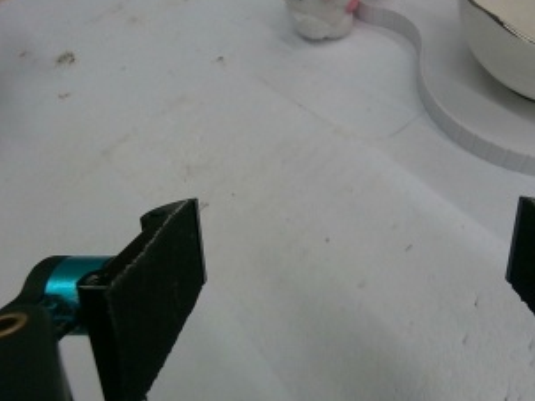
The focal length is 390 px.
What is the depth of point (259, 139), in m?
0.262
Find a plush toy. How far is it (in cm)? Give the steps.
Location: (321, 9)
Edge pixels: (293, 15), (353, 15)
Size in the image = 353 - 293 = 60 px
True size ≈ 4.7 cm
Depth = focal length · true size / size in the image = 390 · 4.7 / 60 = 30.6 cm
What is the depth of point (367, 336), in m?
0.185
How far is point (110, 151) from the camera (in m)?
0.275
